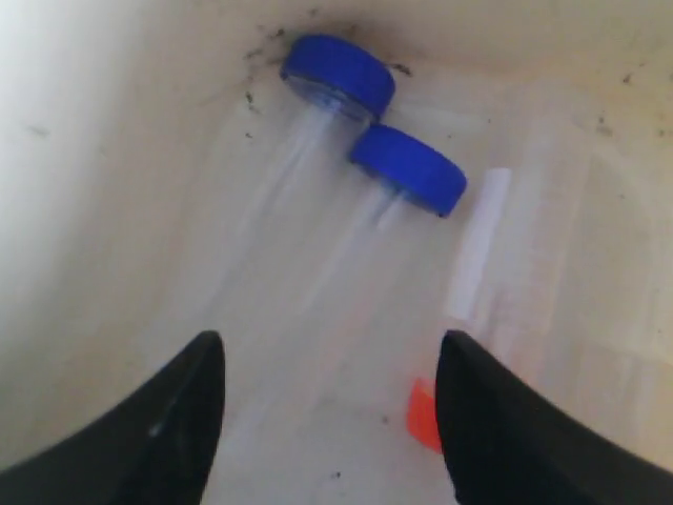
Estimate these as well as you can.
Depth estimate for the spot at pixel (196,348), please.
In this image, the depth of the spot at pixel (196,348) is roughly 0.104 metres.
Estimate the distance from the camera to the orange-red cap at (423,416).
Relative to the camera, the orange-red cap at (423,416) sits at a depth of 0.161 metres.
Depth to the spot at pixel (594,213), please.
The spot at pixel (594,213) lies at roughly 0.162 metres from the camera.
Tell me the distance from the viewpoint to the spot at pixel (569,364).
Measured from the camera, the spot at pixel (569,364) is 0.159 metres away.
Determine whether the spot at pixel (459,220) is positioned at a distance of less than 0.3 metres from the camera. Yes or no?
Yes.
